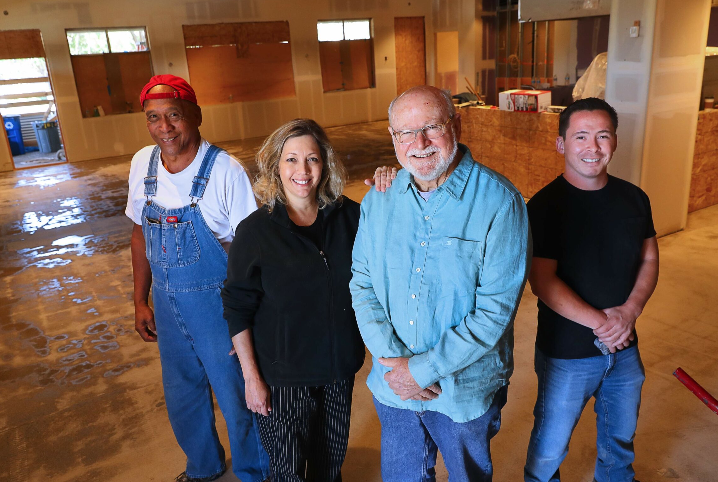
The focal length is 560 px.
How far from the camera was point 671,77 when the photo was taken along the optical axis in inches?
198

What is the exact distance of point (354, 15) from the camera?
14.4 m

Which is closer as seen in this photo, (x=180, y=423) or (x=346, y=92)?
(x=180, y=423)

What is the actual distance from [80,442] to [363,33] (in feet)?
44.2

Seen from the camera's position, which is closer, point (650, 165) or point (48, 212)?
point (650, 165)

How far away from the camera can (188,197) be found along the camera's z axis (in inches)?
87.8

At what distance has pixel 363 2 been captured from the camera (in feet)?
47.0

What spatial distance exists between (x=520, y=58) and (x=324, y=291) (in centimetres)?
1205

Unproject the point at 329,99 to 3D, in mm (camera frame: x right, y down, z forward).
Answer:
(-745, -3640, 14541)

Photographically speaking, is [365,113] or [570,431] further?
[365,113]

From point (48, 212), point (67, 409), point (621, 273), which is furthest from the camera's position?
point (48, 212)

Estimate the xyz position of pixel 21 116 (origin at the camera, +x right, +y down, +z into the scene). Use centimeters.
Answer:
(-784, -289, 1328)

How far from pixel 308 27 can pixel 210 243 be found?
42.0 ft

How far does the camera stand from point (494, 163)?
7.10m

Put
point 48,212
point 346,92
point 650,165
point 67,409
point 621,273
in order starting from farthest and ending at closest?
point 346,92 > point 48,212 > point 650,165 > point 67,409 > point 621,273

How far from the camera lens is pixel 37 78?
12134mm

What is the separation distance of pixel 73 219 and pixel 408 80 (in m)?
10.3

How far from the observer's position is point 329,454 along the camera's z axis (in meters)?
2.16

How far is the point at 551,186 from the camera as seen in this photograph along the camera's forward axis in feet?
6.70

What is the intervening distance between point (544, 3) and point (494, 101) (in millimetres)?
5905

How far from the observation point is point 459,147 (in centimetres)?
177

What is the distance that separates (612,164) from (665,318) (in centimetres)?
191

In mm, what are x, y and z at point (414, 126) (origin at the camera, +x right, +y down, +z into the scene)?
(161, -329, 1624)
